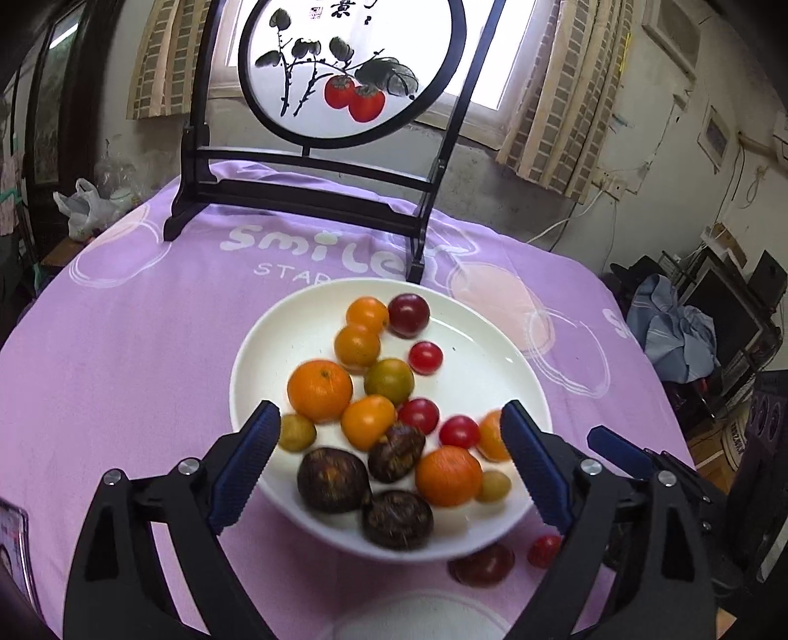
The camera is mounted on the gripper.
Input: Before I do anything, I need to know how wide the dark plum at <408, 315> is. (in cm) Format: JSON
Output: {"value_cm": 3.9}
Input: For the log: distance between the round painted screen at <345, 74> and the dark plum at <408, 315> in cm? Format: JSON
Output: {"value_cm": 28.6}
Input: How far does the camera sit from the white plate at <473, 355> in cm? Format: JSON
Output: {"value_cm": 30.0}
